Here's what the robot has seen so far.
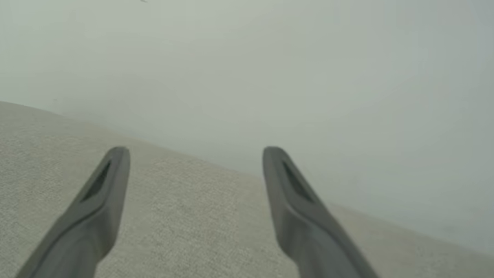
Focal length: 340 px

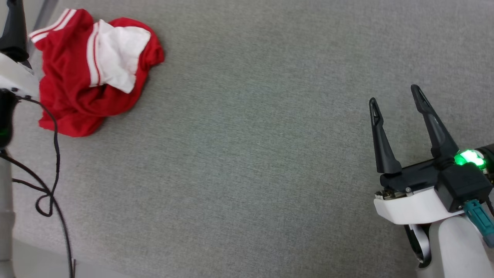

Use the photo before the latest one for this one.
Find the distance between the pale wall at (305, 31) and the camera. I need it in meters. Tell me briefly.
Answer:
0.469 m, roughly.
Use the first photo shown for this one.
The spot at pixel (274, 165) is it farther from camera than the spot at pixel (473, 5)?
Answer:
no
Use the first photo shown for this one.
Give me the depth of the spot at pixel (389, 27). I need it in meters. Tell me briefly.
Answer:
Around 0.432 m.
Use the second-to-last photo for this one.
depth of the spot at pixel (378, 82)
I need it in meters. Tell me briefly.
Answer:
The depth is 0.457 m.
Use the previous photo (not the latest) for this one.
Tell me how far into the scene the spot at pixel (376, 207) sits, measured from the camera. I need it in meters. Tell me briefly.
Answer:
The depth is 0.512 m.
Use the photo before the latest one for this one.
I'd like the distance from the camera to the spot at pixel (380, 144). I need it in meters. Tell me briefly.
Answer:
I'd say 0.481 m.
